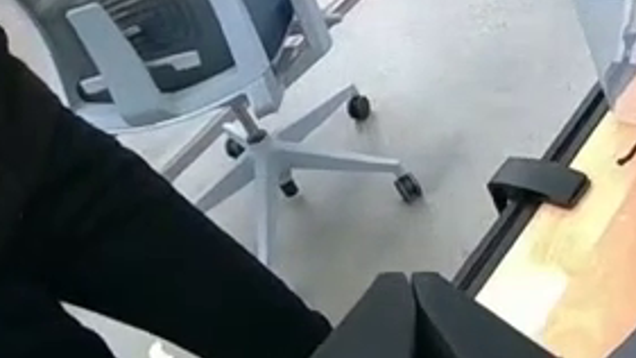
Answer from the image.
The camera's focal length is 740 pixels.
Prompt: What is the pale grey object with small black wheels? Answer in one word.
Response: Chair

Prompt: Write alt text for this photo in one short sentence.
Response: A tilted view from a gripper shows an office chair on a grey floor beside a wood-coloured surface with a black edge.

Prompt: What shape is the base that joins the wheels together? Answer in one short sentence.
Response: It is star-shaped, with legs spreading out from a central post.

Prompt: Estimate the camera's range to the point at (295, 189).
Response: 195.8 centimetres

